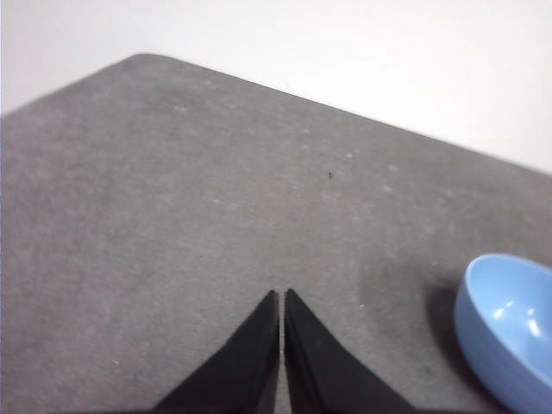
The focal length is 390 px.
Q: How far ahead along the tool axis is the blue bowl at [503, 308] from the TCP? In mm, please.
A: 165 millimeters
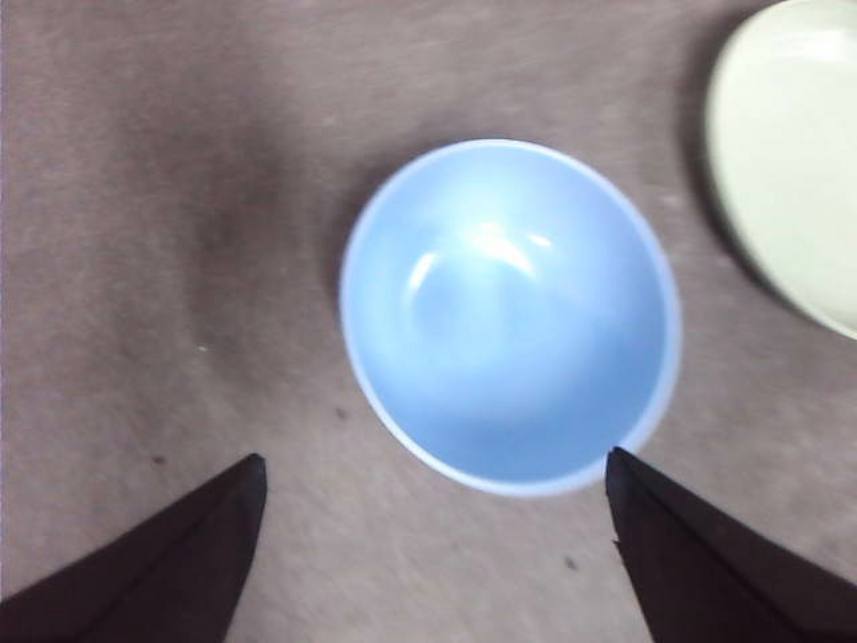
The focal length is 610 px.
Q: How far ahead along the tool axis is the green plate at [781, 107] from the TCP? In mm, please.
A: 261 millimeters
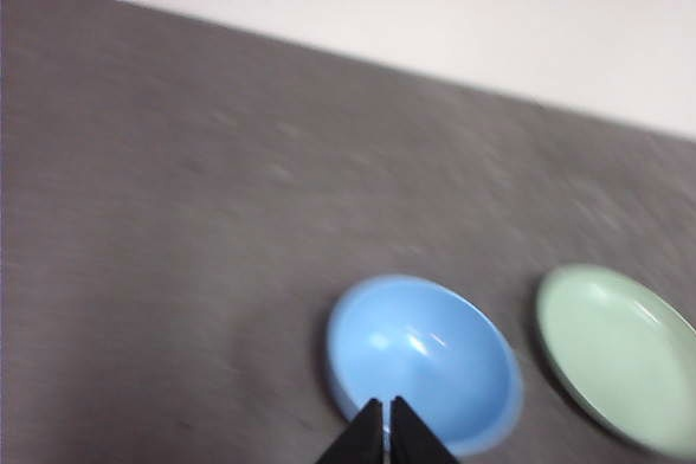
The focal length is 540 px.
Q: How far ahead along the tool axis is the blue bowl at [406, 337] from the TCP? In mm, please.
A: 265 millimeters
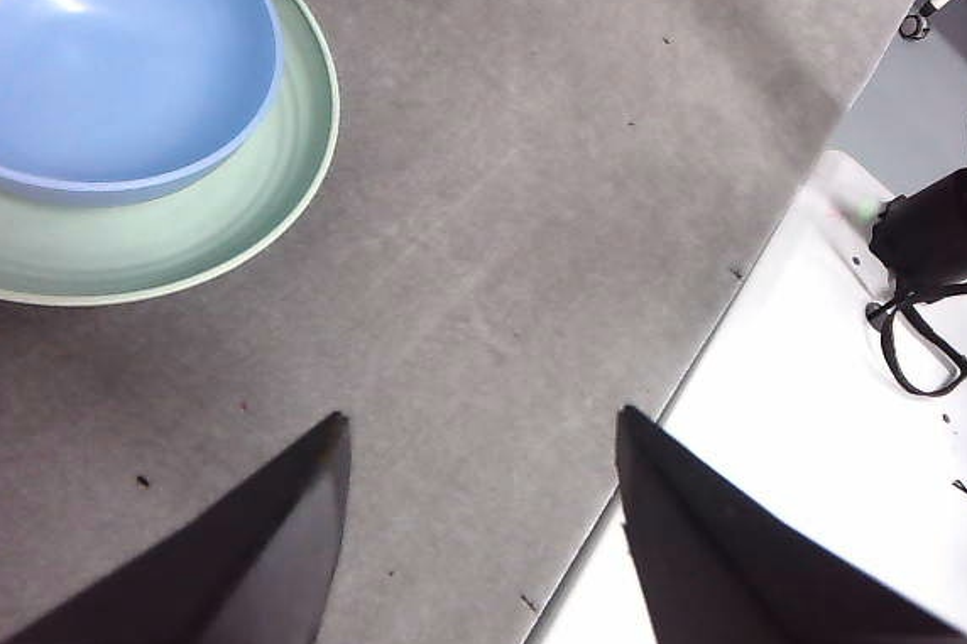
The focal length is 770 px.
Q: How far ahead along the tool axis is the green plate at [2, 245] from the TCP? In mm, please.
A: 148 millimeters
